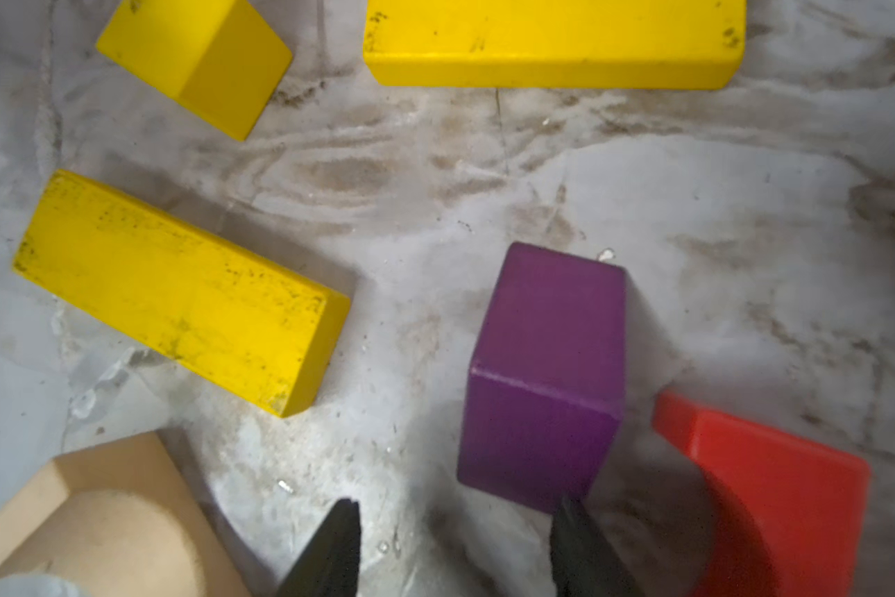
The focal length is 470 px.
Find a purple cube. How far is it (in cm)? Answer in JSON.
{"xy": [543, 414], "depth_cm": 9.0}
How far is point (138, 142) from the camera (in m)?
0.144
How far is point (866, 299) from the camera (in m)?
0.106
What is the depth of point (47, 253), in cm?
12.6
